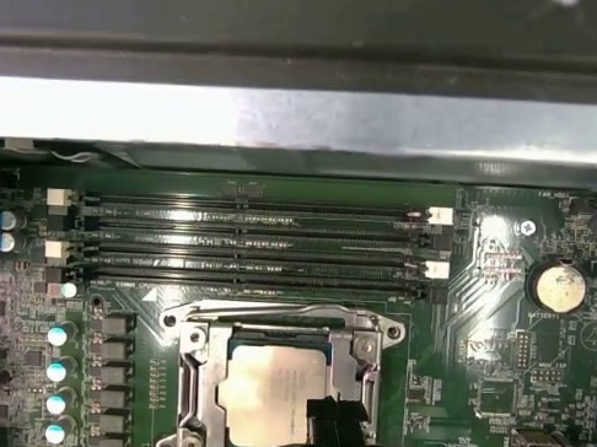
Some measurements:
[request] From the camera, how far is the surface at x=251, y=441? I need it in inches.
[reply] About 7.9 in.
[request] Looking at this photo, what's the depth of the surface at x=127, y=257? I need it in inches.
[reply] The surface at x=127, y=257 sits about 8.2 in away.
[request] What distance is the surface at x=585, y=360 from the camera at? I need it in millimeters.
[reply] It's roughly 203 mm from the lens.
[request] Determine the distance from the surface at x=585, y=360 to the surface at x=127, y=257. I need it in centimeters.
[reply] About 20.1 cm, straight-line.
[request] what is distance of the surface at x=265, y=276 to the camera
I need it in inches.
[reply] It's about 8.1 in away.
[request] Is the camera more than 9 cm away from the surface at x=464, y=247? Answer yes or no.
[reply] yes
